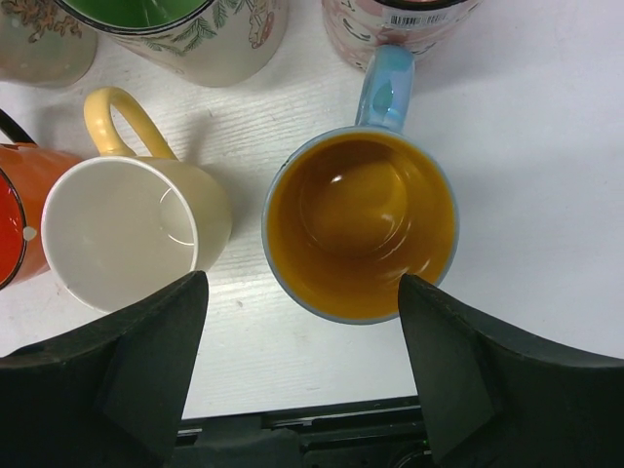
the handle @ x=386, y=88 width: 2.1 cm
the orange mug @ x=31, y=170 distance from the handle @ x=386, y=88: 20.3 cm
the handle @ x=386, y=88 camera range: 16.6 cm
